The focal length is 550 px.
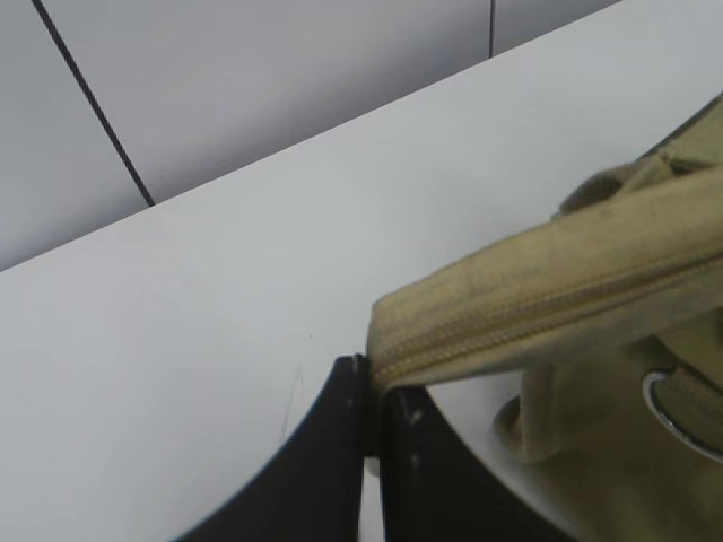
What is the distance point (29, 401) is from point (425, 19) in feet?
1.470

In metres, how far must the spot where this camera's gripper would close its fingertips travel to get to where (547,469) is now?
0.196

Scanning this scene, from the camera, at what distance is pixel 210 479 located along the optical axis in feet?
1.013

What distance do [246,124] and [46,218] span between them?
184mm

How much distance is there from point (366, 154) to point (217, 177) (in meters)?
0.149

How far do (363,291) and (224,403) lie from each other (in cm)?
11.3

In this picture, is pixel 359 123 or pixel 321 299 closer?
pixel 321 299

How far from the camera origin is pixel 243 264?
1.362ft

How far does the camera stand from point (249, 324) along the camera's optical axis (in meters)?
0.377

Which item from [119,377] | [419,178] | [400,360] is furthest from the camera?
[419,178]

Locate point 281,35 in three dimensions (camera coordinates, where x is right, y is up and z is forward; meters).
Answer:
(-0.067, 0.181, 0.467)

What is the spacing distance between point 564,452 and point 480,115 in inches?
11.75

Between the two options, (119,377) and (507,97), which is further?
(507,97)

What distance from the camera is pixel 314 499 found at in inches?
2.73

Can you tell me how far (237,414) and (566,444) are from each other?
184mm

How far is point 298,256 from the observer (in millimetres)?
410

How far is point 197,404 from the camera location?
342mm

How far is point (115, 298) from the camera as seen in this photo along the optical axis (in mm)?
414

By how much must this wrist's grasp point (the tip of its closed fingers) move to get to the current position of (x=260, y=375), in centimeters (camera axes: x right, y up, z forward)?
(-6.6, -4.5, 22.7)

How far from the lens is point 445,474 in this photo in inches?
2.97

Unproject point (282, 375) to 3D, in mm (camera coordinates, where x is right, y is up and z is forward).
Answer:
(-49, -76, 345)

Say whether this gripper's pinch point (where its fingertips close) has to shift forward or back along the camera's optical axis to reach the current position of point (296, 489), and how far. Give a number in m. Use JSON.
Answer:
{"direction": "back", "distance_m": 0.049}

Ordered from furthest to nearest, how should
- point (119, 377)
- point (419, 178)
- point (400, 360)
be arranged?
point (419, 178), point (119, 377), point (400, 360)

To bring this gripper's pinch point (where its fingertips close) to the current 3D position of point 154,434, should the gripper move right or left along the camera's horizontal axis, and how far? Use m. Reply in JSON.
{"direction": "left", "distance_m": 0.126}

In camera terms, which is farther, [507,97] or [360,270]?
[507,97]

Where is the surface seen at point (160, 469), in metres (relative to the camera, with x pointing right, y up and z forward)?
(-0.114, -0.123, 0.318)

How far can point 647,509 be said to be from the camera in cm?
25.6
